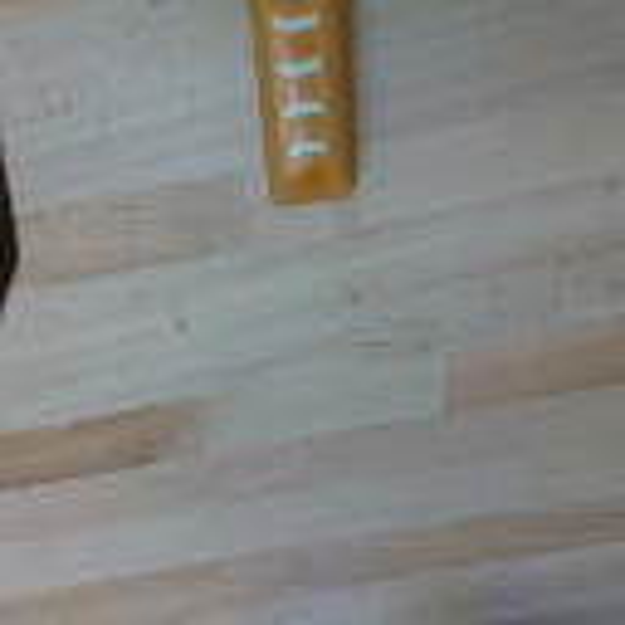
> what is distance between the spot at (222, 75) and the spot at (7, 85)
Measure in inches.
It's about 4.5 in.
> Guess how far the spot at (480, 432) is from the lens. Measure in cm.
I'd estimate 41.1 cm.
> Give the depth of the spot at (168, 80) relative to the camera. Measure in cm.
It's about 32.6 cm away.
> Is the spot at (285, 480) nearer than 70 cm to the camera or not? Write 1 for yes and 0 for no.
1
